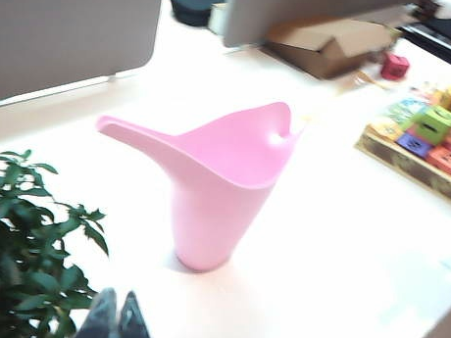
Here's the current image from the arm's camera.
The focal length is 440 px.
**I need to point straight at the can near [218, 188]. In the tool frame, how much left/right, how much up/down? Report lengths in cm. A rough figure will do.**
To line the gripper up with the can near [218, 188] in its own frame, it should move 6 cm to the right and 20 cm down.

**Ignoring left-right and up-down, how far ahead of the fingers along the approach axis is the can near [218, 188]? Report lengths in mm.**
The fingertips would draw even with the can near [218, 188] after a forward move of 315 mm.

